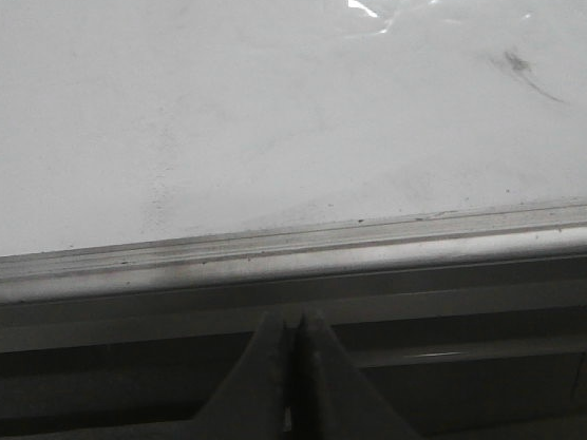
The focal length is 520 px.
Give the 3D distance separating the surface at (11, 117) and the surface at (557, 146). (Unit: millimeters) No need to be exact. 227 mm
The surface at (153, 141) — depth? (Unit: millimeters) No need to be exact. 220 mm
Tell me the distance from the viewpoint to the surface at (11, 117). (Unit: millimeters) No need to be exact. 226 mm
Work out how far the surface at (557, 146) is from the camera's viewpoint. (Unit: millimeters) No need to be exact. 204 mm
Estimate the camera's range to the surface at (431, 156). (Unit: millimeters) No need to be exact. 209 mm
